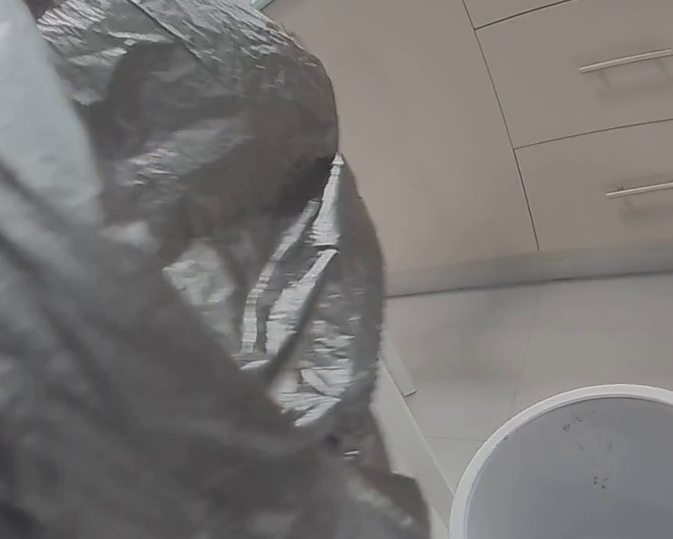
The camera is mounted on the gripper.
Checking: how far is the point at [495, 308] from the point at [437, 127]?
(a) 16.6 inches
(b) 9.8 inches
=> a
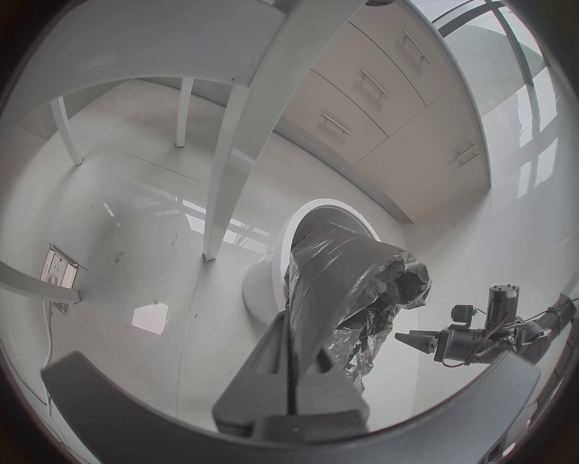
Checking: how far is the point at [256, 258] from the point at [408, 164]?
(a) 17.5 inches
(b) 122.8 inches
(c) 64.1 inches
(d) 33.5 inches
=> d
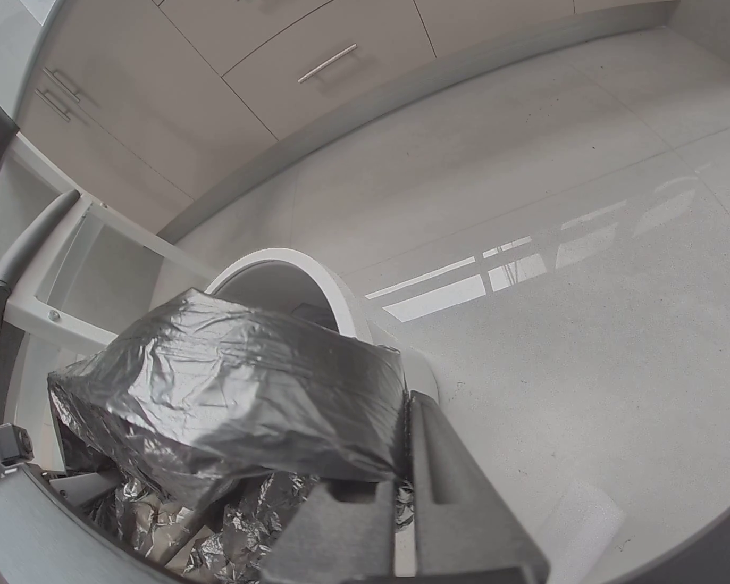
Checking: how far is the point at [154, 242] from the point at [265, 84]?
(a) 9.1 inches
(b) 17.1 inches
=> b
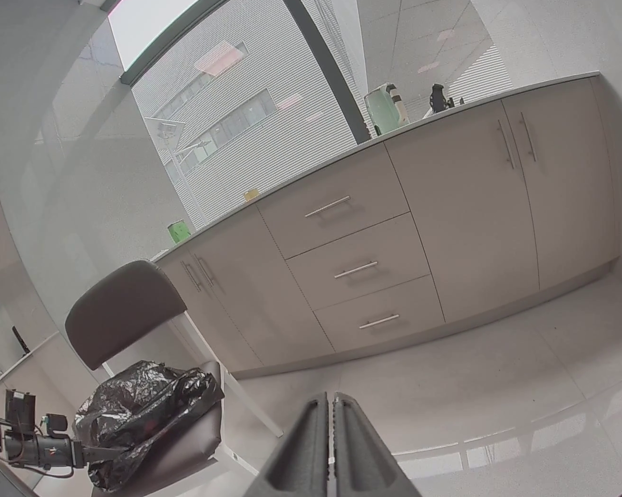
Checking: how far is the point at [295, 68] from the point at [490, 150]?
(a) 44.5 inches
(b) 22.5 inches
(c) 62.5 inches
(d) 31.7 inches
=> a
